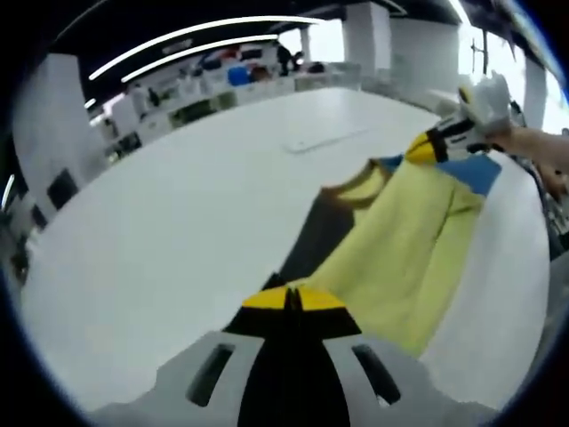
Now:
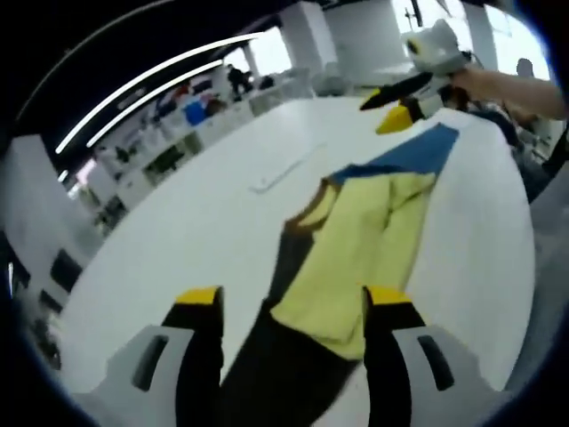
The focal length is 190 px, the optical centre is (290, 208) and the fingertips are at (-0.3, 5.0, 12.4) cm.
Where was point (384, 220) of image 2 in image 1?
[440, 222]
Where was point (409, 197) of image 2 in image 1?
[461, 209]
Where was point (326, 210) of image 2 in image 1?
[373, 191]
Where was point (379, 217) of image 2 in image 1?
[436, 218]
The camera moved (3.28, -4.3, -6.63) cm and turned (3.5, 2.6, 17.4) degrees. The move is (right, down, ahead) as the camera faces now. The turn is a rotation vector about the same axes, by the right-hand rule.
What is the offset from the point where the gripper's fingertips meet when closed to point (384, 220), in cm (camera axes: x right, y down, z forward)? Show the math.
Same point in image 1: (440, 222)
Lens distortion: too large to triangulate
Estimated depth ≈ 25.9 cm
Right of the camera ≈ 14.0 cm
Down from the camera ≈ 1.7 cm
Offset = (right, down, depth) - fingertips = (14.0, 1.7, 25.9) - (-0.3, 5.0, 12.4) = (14.3, -3.3, 13.5) cm
Is that point where the fingertips would close? no
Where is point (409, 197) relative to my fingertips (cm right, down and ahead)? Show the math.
Same point in image 1: (461, 209)
Lens distortion: too large to triangulate
Estimated depth ≈ 27.0 cm
Right of the camera ≈ 19.7 cm
Down from the camera ≈ -1.8 cm
Offset = (right, down, depth) - fingertips = (19.7, -1.8, 27.0) - (-0.3, 5.0, 12.4) = (20.0, -6.8, 14.6) cm
Is that point where the fingertips would close? no
